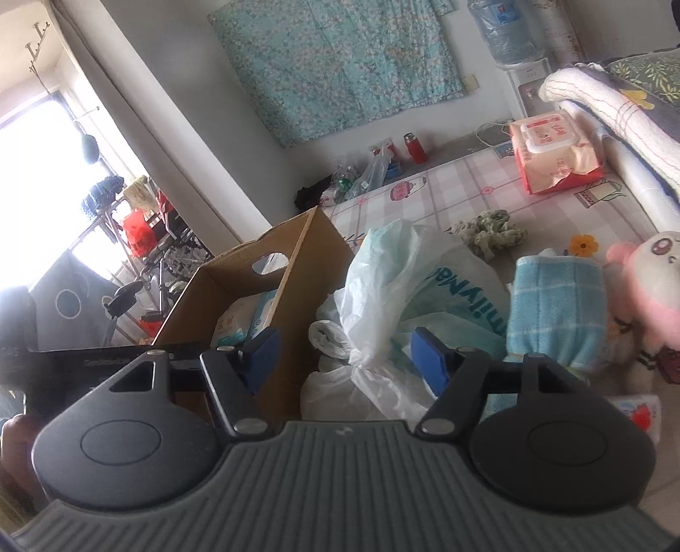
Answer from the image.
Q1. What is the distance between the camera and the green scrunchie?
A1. The distance from the camera to the green scrunchie is 0.338 m.

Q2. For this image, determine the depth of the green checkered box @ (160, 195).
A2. I'd need a view that shows the green checkered box, and this one doesn't.

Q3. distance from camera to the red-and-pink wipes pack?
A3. Seen from the camera, the red-and-pink wipes pack lies at a depth of 0.332 m.

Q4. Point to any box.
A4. (298, 272)

